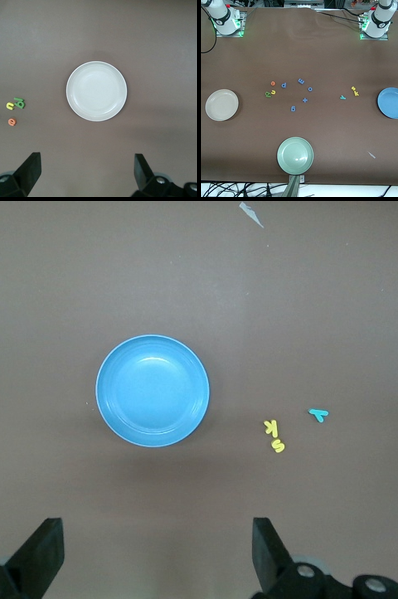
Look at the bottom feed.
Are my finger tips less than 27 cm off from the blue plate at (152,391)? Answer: No.
